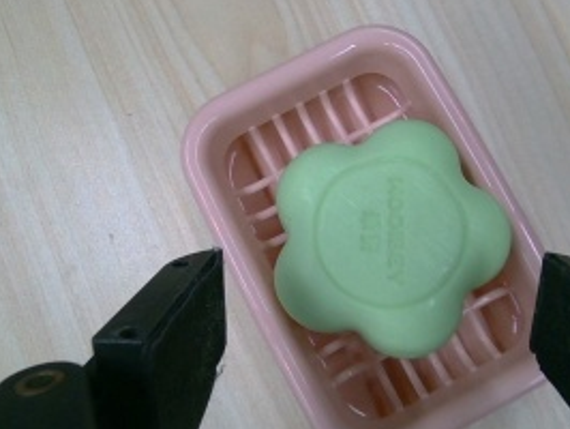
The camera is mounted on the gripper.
Prompt: The pink dish — how long is it?
[1] 12.0 centimetres
[2] 22.3 centimetres
Response: [1] 12.0 centimetres

Prompt: Does the pink dish surpass 3 centimetres in width?
[1] Yes
[2] No
Response: [1] Yes

Prompt: What's the minimum gripper opening that fits around the green flower-shaped soap bar?
[1] 20.8 centimetres
[2] 5.6 centimetres
[3] 10.8 centimetres
Response: [2] 5.6 centimetres

Prompt: Seen from the camera, which is farther off, the green flower-shaped soap bar or the pink dish?
[1] the green flower-shaped soap bar
[2] the pink dish
Response: [2] the pink dish

